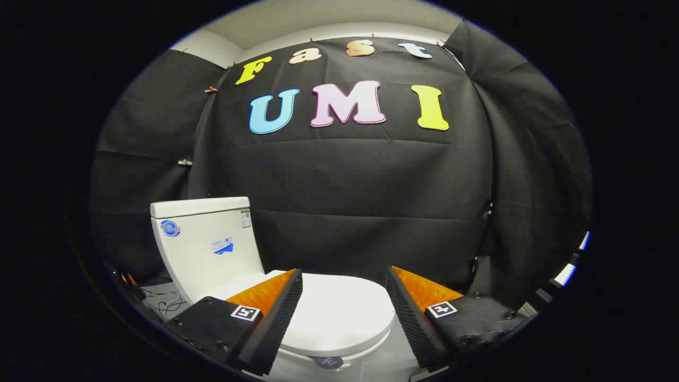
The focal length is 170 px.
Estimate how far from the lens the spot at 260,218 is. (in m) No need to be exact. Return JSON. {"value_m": 0.84}
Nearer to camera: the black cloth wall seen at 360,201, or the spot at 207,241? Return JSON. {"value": "spot at 207,241"}
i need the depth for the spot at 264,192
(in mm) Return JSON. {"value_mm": 819}
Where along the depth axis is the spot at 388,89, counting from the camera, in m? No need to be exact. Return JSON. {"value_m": 0.66}
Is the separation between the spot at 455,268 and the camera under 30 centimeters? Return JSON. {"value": false}
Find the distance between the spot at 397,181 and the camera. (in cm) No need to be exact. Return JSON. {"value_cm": 71}
